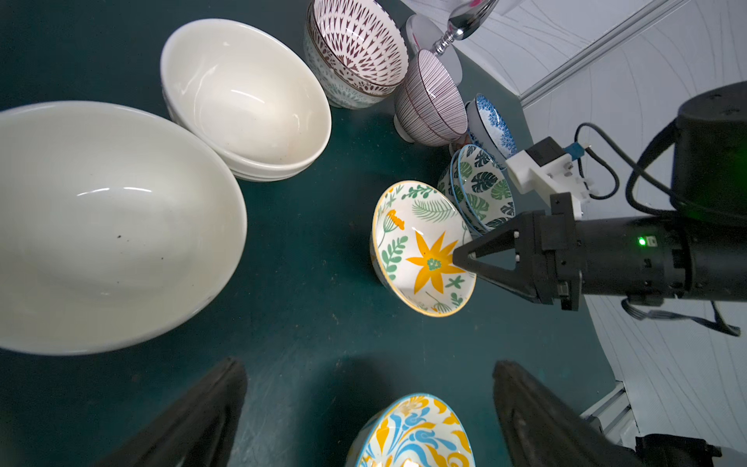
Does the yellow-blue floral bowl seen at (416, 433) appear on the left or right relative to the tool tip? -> My answer: right.
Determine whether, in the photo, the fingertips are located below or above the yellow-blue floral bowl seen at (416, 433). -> In the photo, the fingertips are above the yellow-blue floral bowl seen at (416, 433).
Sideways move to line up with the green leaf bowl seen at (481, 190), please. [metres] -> For the green leaf bowl seen at (481, 190): 0.157 m right.
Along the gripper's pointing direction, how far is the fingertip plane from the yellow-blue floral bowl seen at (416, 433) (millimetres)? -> Estimated 62 mm.
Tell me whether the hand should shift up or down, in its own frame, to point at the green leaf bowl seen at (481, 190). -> To aim directly at the green leaf bowl seen at (481, 190), the end effector must shift, in its own frame, down.
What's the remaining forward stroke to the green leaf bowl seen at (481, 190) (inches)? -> 11.4 in ahead.
